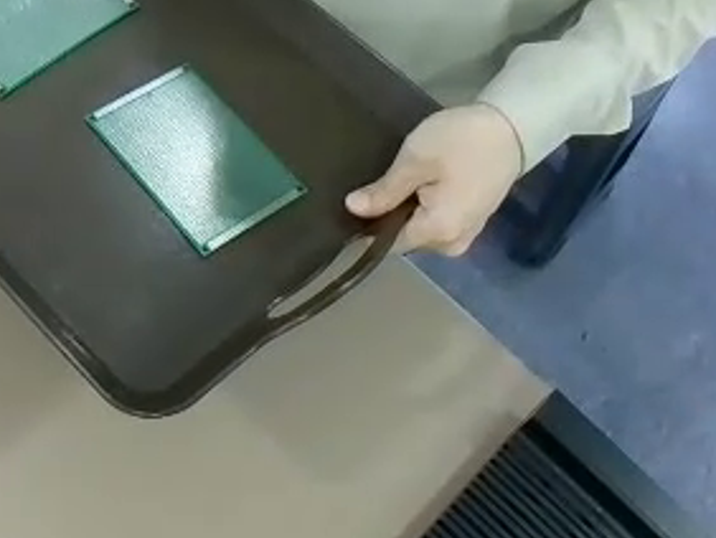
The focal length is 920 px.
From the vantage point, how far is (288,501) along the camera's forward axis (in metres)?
0.633

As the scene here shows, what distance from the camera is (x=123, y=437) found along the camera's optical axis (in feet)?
2.055

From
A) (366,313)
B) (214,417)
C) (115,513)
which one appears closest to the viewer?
(115,513)

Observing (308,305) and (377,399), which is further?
(377,399)

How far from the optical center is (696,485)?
1.666 metres

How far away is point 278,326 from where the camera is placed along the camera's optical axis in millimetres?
487

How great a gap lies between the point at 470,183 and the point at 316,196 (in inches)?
3.81

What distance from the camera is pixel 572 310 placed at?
5.832 ft

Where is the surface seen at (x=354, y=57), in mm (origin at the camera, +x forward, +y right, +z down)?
(599, -1, -142)

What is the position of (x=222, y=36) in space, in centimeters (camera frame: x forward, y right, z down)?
(60.5, -9.0, -15.9)

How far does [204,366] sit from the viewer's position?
478 millimetres

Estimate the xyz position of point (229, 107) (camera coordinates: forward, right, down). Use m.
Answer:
(0.577, -0.081, -0.104)

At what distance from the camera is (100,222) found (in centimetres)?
51.5

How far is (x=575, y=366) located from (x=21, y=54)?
4.509 ft

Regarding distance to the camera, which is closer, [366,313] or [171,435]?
[171,435]

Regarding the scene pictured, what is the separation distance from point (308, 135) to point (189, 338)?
165 mm

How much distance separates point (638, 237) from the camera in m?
1.892

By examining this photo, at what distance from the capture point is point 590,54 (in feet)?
1.861

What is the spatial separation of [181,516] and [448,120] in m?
0.323

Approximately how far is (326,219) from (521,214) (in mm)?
1242

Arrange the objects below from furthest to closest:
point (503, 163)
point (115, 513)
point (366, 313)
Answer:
1. point (366, 313)
2. point (115, 513)
3. point (503, 163)

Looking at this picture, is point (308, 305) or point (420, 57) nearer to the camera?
point (308, 305)

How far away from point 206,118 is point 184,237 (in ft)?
0.289
